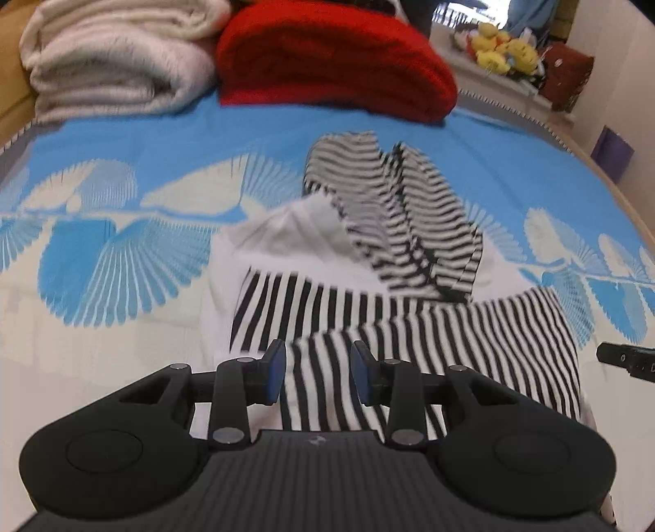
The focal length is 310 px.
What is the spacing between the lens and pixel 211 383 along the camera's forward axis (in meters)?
0.089

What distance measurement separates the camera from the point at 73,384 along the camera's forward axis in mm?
204

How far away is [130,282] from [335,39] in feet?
1.849

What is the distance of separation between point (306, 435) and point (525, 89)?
1.559 metres

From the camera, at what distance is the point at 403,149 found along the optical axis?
0.427 metres

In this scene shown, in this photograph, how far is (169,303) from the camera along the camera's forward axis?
27.9cm

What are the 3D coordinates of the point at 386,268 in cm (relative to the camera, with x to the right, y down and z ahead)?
(7.4, -0.5, 33.3)

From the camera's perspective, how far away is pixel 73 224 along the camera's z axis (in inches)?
12.51

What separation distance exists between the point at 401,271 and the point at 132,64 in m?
0.666

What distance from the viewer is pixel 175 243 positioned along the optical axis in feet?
1.061

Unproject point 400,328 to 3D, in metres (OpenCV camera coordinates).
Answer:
(0.079, 0.054, 0.288)

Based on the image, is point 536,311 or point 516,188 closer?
point 536,311

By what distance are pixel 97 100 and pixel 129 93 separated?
0.354 feet

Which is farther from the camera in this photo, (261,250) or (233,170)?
(233,170)

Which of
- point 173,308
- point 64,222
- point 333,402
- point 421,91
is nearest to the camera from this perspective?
point 333,402

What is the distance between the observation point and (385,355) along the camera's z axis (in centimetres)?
27.0

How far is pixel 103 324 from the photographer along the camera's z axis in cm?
24.9
